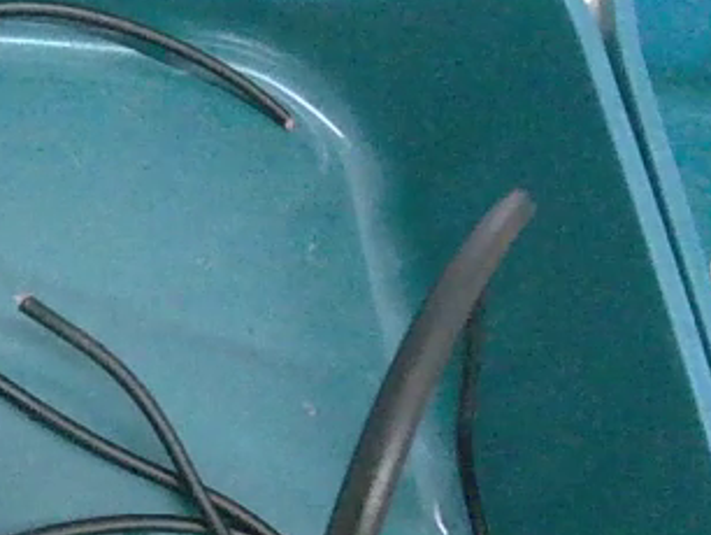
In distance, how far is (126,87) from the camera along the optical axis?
196 millimetres

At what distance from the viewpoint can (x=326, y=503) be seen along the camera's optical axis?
0.598ft

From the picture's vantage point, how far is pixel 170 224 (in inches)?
7.47

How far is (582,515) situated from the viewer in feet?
0.559

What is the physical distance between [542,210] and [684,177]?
113mm

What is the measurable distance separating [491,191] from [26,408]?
0.101 meters

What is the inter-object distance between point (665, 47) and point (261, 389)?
15.3 cm

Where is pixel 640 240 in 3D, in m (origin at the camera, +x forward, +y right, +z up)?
(0.163, 0.049, 0.004)

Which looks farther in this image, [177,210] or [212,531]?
[177,210]

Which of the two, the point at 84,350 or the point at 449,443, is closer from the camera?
the point at 84,350

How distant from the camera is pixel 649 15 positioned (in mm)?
241

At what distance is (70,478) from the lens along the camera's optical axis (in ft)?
0.526

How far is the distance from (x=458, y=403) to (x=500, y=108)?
62 millimetres

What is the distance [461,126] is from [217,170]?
53 mm

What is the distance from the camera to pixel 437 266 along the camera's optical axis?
204 millimetres

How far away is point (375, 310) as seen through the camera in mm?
205

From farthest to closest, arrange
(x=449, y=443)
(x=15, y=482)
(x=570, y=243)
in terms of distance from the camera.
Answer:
(x=449, y=443) → (x=570, y=243) → (x=15, y=482)

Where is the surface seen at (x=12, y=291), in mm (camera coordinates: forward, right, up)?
(168, -65, -5)

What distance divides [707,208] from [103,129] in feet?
0.584

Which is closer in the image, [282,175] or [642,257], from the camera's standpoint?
[642,257]

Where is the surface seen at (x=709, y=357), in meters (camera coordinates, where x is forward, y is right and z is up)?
(0.159, 0.060, -0.015)

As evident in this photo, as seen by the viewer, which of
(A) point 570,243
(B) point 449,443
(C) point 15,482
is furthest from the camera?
(B) point 449,443

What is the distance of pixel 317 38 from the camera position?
210 mm
